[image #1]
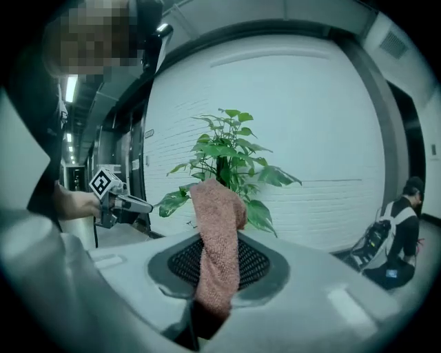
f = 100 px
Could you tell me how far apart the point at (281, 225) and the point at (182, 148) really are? 141.8 cm.
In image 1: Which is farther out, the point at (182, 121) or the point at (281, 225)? The point at (182, 121).
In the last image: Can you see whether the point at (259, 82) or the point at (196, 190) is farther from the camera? The point at (259, 82).
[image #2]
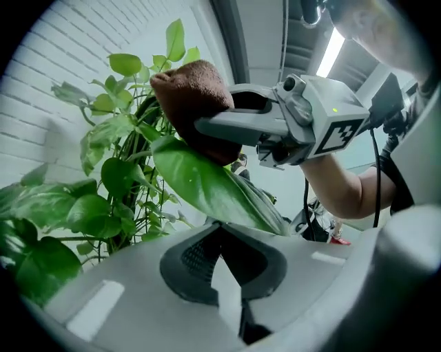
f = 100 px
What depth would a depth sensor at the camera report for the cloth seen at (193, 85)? 7.7 cm.
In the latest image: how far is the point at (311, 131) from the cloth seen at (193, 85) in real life 14.2 cm.
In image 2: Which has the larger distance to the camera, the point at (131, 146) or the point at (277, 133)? The point at (131, 146).
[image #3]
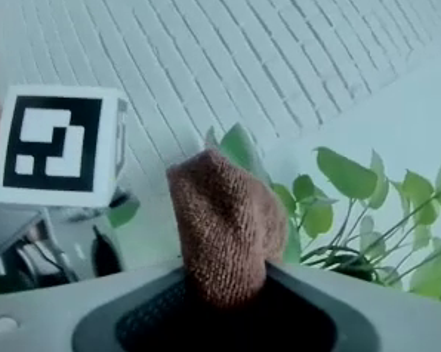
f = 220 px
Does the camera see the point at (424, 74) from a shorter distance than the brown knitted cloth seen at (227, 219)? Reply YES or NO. NO.
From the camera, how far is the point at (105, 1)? 55.3 cm.
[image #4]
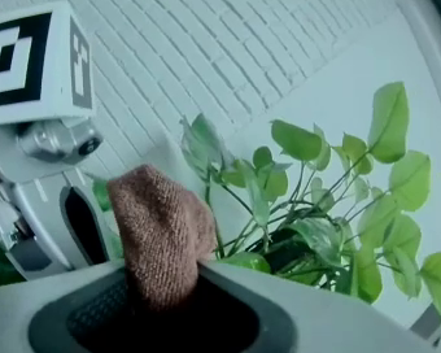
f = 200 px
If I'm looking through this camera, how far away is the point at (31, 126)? 6.5 cm.
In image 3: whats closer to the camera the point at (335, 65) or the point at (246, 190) The point at (246, 190).
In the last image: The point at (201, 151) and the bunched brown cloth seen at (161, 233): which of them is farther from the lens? The point at (201, 151).
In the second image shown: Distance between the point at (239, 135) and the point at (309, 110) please 9.9 cm.
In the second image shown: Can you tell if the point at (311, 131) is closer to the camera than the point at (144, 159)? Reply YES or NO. YES.
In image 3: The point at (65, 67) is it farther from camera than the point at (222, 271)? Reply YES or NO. YES.
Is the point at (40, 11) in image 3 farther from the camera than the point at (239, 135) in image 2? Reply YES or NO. YES.
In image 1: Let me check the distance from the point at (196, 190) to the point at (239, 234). 6.0 cm.
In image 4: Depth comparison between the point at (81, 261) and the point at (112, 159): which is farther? The point at (112, 159).
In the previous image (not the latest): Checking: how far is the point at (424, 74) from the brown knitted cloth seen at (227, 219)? 88.1 cm.
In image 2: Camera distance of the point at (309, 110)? 9.6 cm.
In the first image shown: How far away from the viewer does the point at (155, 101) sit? 143.9 cm.
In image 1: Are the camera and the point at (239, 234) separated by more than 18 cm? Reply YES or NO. NO.
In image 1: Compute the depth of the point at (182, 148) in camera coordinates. 123.5 cm.
